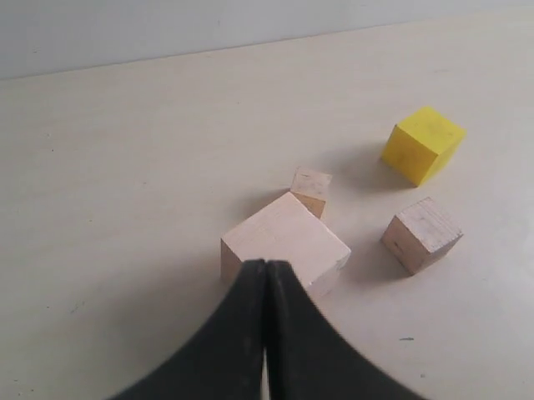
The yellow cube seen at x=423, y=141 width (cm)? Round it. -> Probably around 8 cm.
